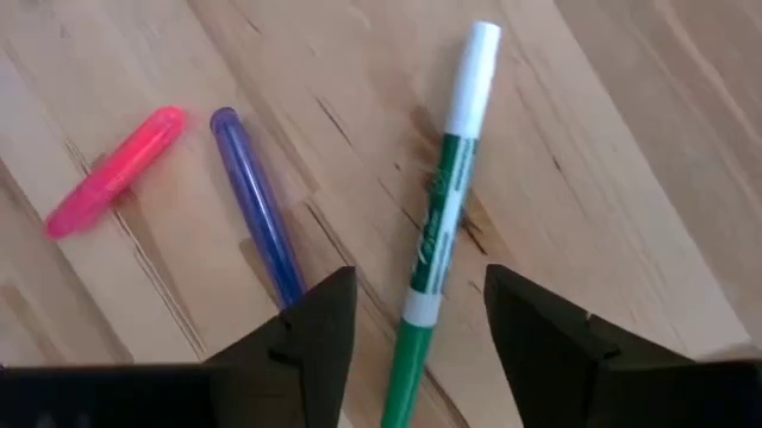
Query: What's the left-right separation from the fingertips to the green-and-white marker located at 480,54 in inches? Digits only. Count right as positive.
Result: +0.6
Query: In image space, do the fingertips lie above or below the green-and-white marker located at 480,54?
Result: below
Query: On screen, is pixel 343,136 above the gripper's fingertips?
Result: yes
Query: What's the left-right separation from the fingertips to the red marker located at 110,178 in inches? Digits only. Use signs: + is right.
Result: -4.7
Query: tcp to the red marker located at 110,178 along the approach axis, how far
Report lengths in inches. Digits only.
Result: 1.9
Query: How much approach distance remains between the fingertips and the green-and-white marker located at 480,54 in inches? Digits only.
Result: 0.7
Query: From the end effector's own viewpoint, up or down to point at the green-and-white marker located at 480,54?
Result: up
